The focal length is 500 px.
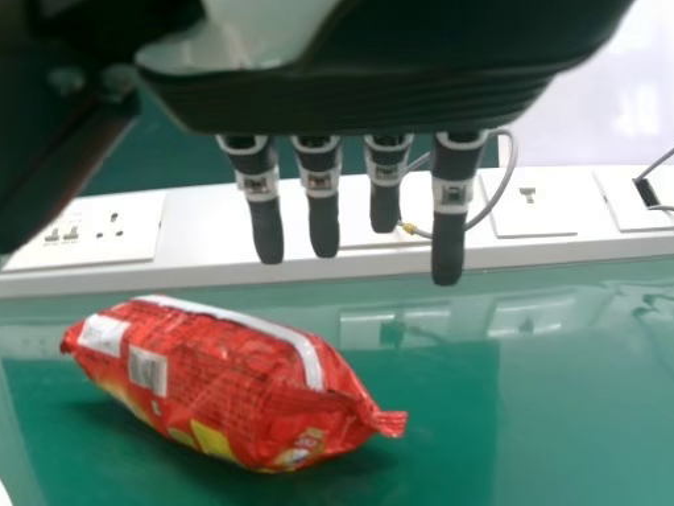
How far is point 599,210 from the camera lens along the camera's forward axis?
484 mm

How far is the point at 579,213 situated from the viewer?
18.84 inches

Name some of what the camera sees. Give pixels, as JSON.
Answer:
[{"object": "packet", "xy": [228, 383]}]

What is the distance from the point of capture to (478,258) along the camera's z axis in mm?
447

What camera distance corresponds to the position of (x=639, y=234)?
465 mm

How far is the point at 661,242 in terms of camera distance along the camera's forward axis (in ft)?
1.524
